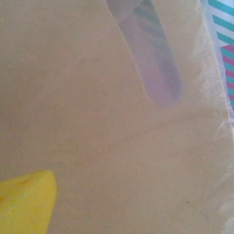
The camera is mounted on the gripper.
Query: I want to know the distance between the gripper fingertips and the liner at 216,100.
Result: 11.2 cm
